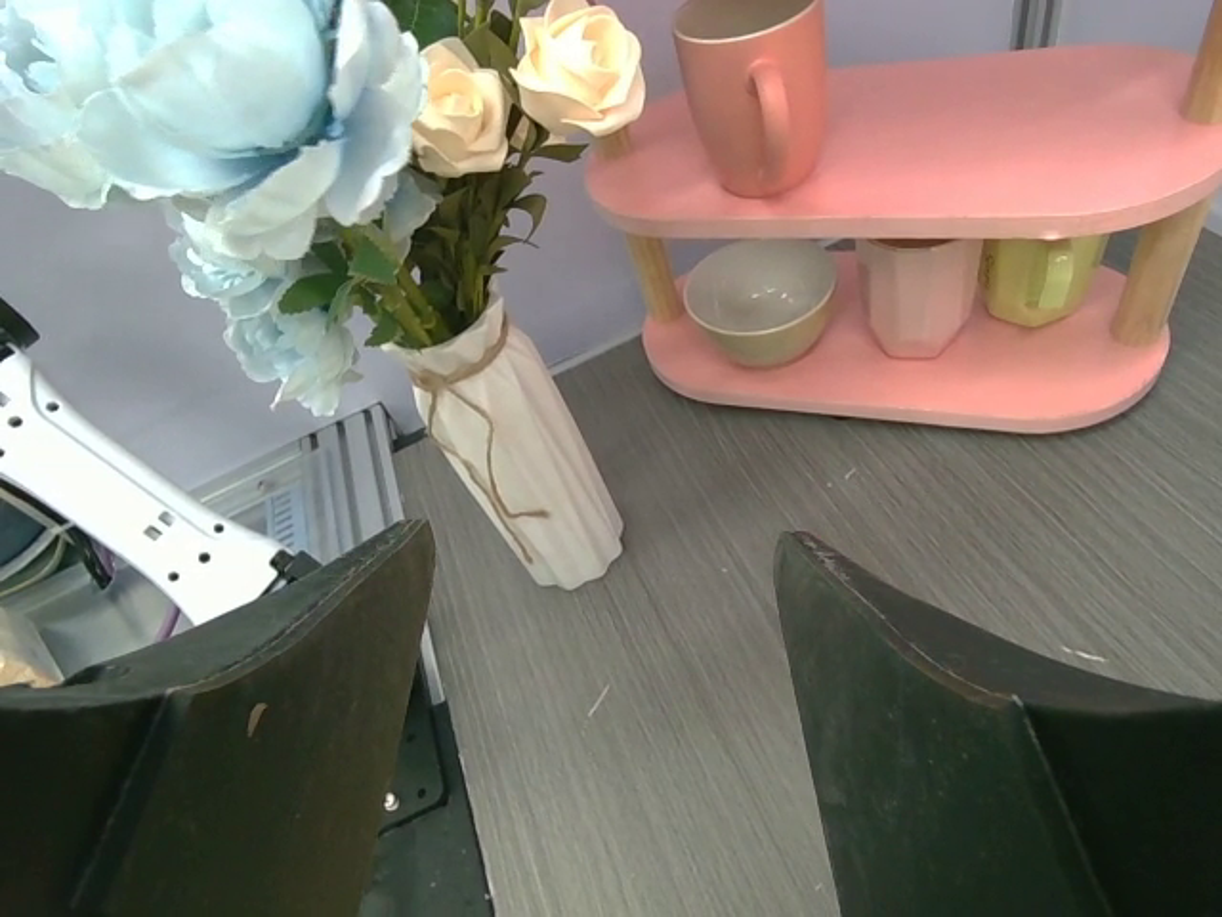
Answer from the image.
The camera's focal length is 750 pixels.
If you cropped inward from the left edge of this photo, which would be cut off first, the pink mug or the vase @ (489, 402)? The vase.
Sliding the vase straight sideways in the image until it meets the pink mug, which direction would it travel: left or right? Right.
